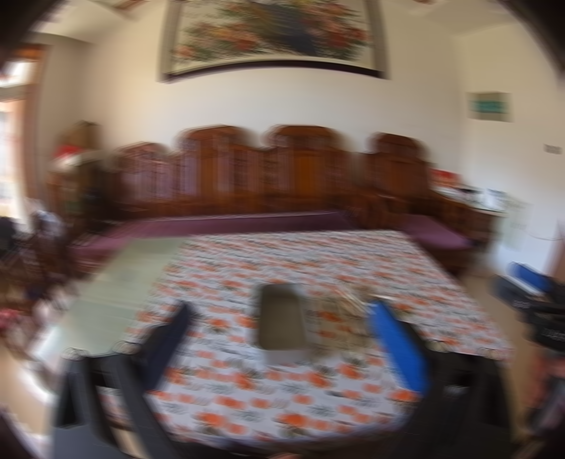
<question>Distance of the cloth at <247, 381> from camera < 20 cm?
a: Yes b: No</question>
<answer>b: No</answer>
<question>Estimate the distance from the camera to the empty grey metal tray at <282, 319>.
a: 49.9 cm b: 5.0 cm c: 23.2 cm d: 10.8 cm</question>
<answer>a: 49.9 cm</answer>
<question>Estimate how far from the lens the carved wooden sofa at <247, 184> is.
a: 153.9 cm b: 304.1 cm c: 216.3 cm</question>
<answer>a: 153.9 cm</answer>
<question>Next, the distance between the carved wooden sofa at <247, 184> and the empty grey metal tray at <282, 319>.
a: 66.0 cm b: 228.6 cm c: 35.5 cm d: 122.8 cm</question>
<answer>d: 122.8 cm</answer>
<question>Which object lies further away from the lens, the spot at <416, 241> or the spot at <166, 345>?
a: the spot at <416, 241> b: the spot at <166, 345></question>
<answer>a: the spot at <416, 241></answer>
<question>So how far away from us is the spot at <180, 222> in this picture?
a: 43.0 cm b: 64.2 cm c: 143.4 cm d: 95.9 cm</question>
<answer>c: 143.4 cm</answer>
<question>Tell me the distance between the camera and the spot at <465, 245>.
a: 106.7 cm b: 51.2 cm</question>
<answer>a: 106.7 cm</answer>
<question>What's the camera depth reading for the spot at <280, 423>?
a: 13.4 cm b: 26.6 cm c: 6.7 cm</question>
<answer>b: 26.6 cm</answer>
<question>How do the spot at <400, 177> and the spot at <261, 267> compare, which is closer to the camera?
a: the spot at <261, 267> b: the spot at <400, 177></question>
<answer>a: the spot at <261, 267></answer>
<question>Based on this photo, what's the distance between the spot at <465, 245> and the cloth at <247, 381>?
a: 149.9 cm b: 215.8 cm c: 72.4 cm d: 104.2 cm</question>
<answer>a: 149.9 cm</answer>
